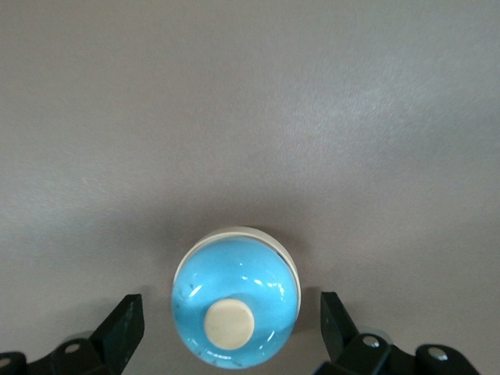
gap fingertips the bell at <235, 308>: 0.044m.
